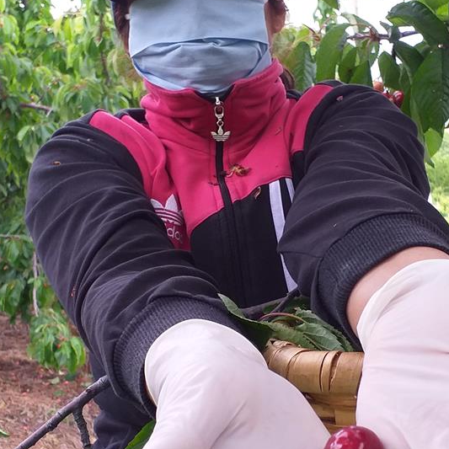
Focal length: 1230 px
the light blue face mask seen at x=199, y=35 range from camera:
129 centimeters
